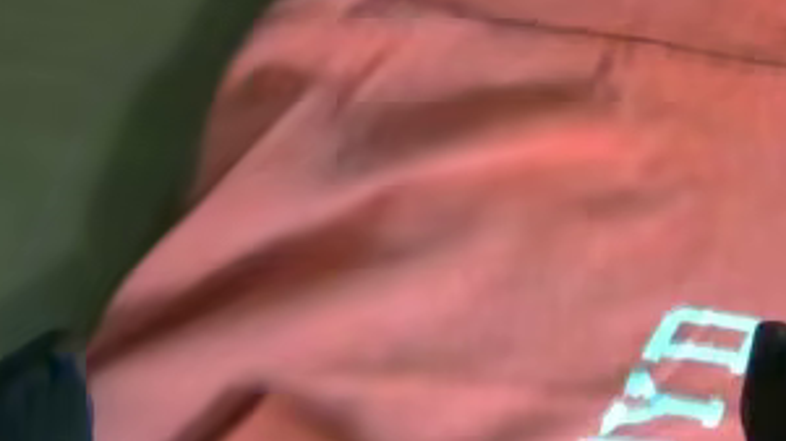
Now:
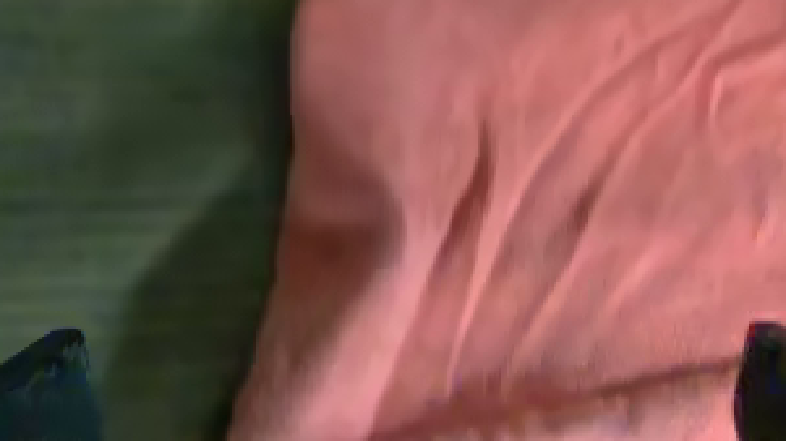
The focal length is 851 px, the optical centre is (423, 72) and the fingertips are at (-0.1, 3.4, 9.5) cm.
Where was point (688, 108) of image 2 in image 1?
out of view
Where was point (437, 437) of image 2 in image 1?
out of view
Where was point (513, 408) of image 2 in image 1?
[439, 5]
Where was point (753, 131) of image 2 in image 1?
out of view
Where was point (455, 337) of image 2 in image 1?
out of view
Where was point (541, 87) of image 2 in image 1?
out of view
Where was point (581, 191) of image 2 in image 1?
out of view
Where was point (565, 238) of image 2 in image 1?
out of view
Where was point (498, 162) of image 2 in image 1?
out of view
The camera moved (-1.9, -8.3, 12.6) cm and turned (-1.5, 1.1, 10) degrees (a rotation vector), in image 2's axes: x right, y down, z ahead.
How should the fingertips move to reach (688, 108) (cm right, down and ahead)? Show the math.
In image 1: out of view, so can't triangulate
Depth by eye ~ 15.3 cm
Right of the camera = (x - centre x) * depth / focal length = (688 - 423) * 15.3 / 851 = 4.8 cm
Down from the camera = (y - centre y) * depth / focal length = (108 - 72) * 15.3 / 851 = 0.6 cm
From the fingertips = (right, down, depth) - fingertips = (4.8, 0.6, 15.3) - (-0.1, 3.4, 9.5) = (4.9, -2.8, 5.8) cm
If I closed now, would that point be between the fingertips? no
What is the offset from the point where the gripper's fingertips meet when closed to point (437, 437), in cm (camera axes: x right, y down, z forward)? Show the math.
In image 1: out of view, so can't triangulate
Depth by eye ~ 13.4 cm
Right of the camera = (x - centre x) * depth / focal length = (437 - 423) * 13.4 / 851 = 0.2 cm
Down from the camera = (y - centre y) * depth / focal length = (437 - 72) * 13.4 / 851 = 5.7 cm
From the fingertips = (right, down, depth) - fingertips = (0.2, 5.7, 13.4) - (-0.1, 3.4, 9.5) = (0.3, 2.3, 3.9) cm
If I closed now, would that point be between the fingertips? no
